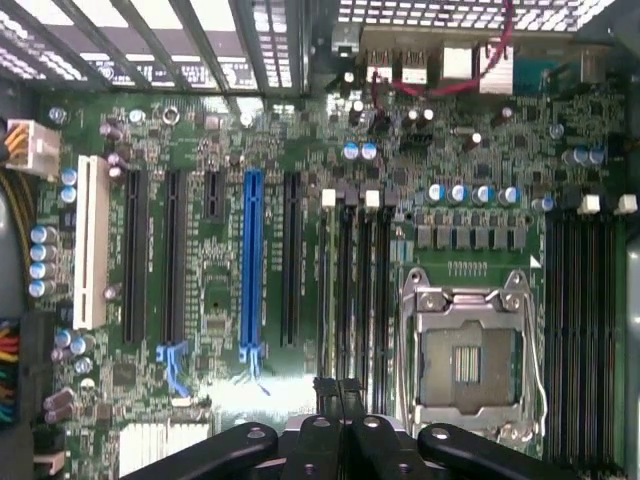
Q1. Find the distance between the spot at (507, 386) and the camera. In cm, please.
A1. That's 21.3 cm.

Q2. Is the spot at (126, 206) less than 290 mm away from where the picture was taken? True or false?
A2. true

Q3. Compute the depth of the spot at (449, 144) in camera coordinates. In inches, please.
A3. It's about 8.5 in away.

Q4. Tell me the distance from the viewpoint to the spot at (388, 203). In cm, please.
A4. 19.5 cm from the camera.

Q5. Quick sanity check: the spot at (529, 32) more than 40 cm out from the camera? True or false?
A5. false

